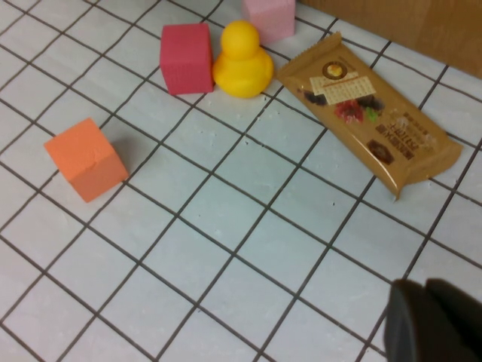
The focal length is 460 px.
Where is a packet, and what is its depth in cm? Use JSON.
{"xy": [392, 137], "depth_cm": 31.1}
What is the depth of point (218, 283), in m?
0.289
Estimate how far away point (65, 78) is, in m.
0.376
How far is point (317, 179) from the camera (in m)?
0.319
